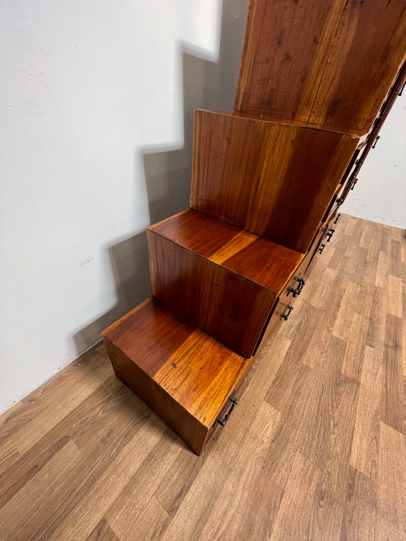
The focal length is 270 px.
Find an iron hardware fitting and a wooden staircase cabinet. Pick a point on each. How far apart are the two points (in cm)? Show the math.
Iron hardware fitting: pixel (229, 414), depth ~ 70.3 cm
Wooden staircase cabinet: pixel (268, 173), depth ~ 66.0 cm
Gap across the image ~ 60.8 cm
Depth gap = 70.3 - 66.0 = 4.3 cm
Total distance = sqrt(gap across the image**2 + depth gap**2) = sqrt(60.8**2 + 4.3**2) = 61.0 cm
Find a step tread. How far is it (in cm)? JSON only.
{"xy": [232, 248], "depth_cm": 69.3}
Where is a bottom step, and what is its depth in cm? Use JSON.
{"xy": [175, 369], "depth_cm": 72.2}
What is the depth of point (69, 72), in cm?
57.9
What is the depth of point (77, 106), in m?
0.615
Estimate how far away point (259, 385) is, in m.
0.967
